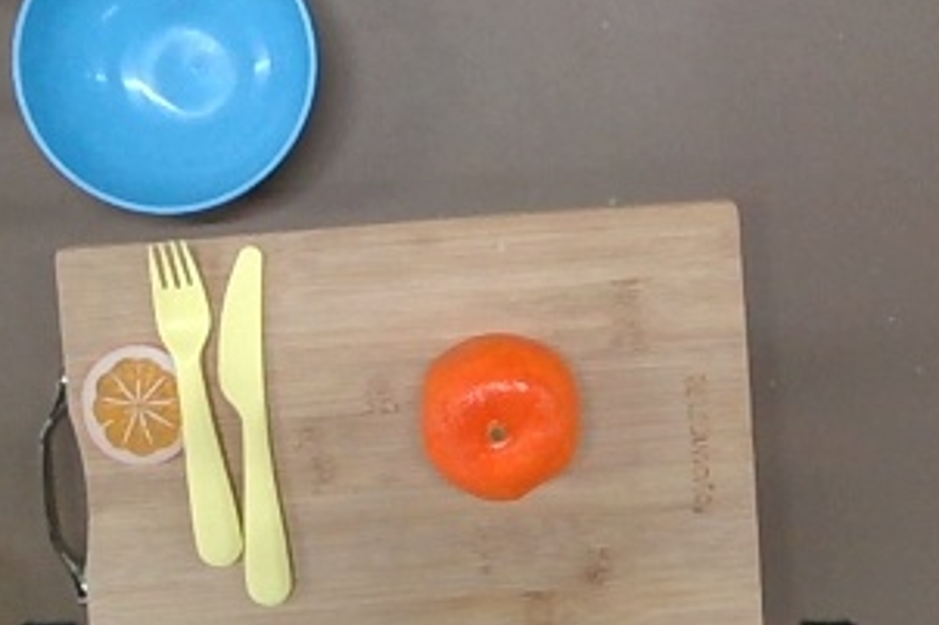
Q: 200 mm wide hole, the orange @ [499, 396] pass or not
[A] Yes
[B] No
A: A
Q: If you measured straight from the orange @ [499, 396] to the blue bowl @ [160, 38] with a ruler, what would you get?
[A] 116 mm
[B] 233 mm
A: B
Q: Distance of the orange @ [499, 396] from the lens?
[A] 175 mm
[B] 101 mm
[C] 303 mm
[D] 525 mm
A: D
